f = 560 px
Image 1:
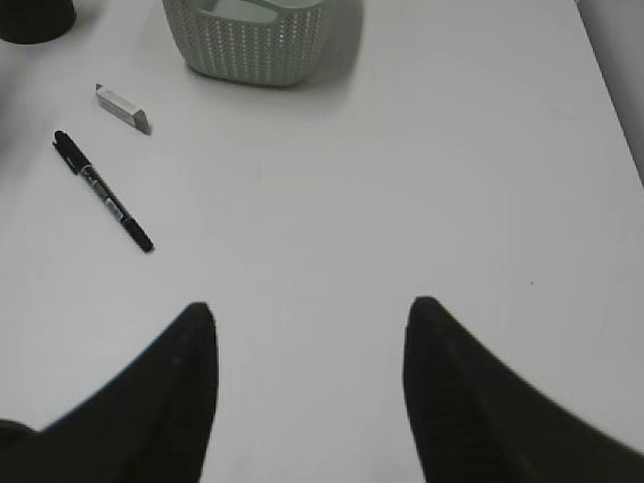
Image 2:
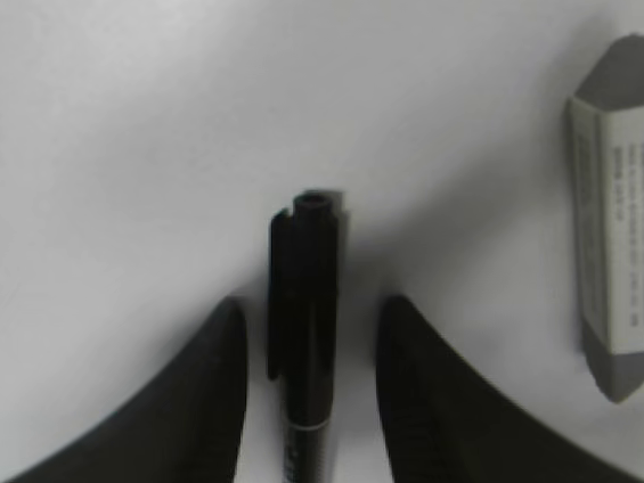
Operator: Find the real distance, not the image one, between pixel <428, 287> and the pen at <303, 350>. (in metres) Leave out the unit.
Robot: 0.027
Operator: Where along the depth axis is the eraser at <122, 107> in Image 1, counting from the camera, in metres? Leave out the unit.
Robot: 0.457
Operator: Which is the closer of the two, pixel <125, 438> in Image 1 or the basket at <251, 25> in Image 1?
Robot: pixel <125, 438> in Image 1
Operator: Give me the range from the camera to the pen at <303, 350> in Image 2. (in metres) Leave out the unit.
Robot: 0.107
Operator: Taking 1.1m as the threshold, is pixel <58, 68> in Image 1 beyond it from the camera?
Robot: no
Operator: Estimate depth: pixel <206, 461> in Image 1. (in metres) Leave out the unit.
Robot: 0.318
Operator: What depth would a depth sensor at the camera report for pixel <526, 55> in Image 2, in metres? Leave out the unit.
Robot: 0.089
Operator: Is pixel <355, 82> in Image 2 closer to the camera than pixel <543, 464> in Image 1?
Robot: no
